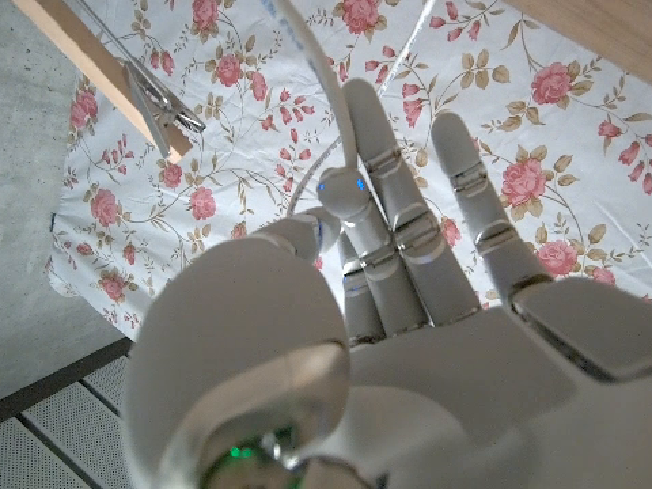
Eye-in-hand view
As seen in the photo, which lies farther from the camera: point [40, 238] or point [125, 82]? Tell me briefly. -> Point [40, 238], it's more distant.
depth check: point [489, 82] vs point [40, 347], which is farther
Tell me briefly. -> The more distant is point [40, 347].
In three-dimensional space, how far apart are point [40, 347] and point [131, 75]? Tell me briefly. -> Roughly 1.393 m in a straight line.
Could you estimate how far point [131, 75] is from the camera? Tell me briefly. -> Approximately 0.193 m.
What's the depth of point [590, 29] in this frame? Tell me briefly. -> It's roughly 0.336 m from the lens.
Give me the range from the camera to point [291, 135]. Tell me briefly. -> 0.528 m from the camera.
